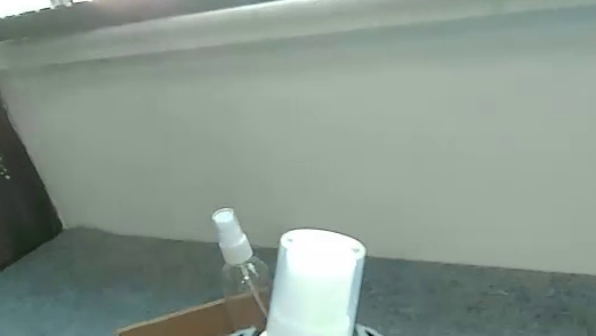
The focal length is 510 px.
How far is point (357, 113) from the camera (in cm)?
49.3
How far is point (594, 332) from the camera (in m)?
0.416
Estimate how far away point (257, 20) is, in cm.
45.1
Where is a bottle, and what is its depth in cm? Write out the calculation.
Location: (247, 279)
Edge pixels: (222, 271), (265, 265)
Size in pixels = sqrt((265 - 222)^2 + (271 - 265)^2) = 43 px
Physical size ≈ 3.5 cm
Depth = focal length * physical size / size in pixels = 510 * 3.5 / 43 = 41.5 cm
